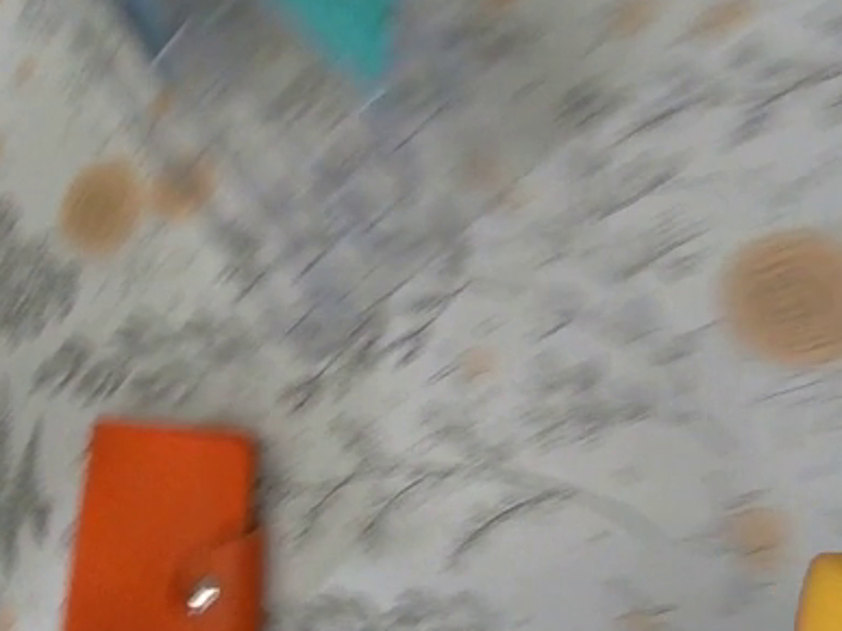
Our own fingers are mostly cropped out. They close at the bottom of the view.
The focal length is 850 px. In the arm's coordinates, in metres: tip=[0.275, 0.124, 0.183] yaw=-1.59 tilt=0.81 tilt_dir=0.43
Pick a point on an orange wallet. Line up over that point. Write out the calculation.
Orange wallet: pixel (164, 608)
Spot straight below the gripper: (621, 547)
Gap right in the picture ≈ -0.147 m
Gap up in the picture ≈ -0.018 m
Picture right, in the arm's axes = (cos(yaw), sin(yaw)) = (cos(-1.59), sin(-1.59)) = (-0.019, -1.000)
Picture up, in the arm's axes = (-sin(yaw), cos(yaw)) = (1.000, -0.019)
Move = gap right × picture right + gap up × picture up = -0.147 × (-0.019, -1.000) + (-0.018) × (1.000, -0.019) = (-0.015, 0.147) m
New position = tip + move = (0.275, 0.124) + (-0.015, 0.147) = (0.260, 0.271) m
Length of the move = √((-0.015)² + 0.147²) = 0.148 m
Lined up before the move (within 0.02 m)? 0.148 ≥ 0.02, so no
